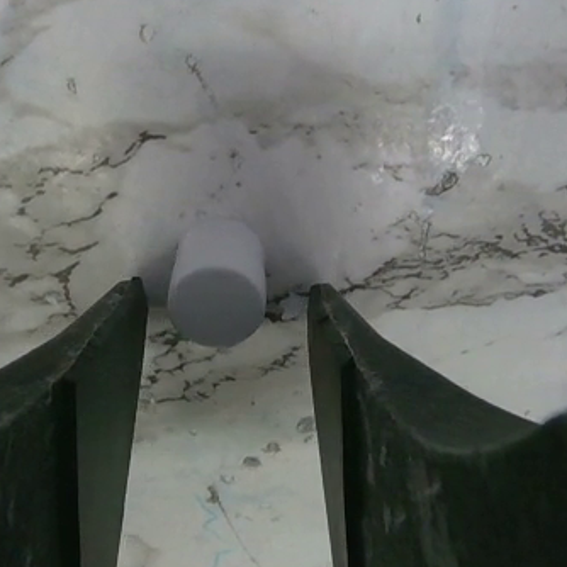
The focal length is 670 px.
Estimate how far from the lens the white cap located at [218, 277] is. (in centimetres) Just the number.
=> 13.2
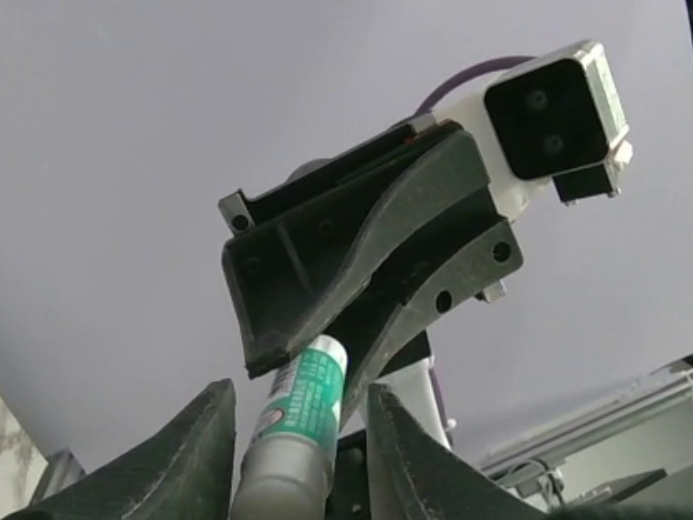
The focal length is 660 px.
Estimate how far from the lens the small tube located at [289, 459] is. (in centimetres) Just the number.
=> 12.6
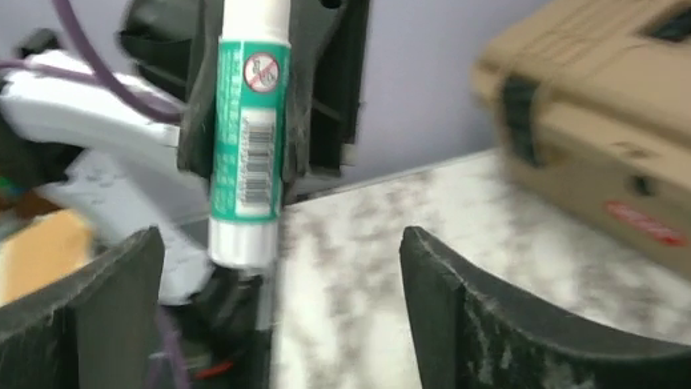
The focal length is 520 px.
Estimate how far from the lens the glue stick located at [253, 56] is. (in centimetres) Just the number.
=> 13.3
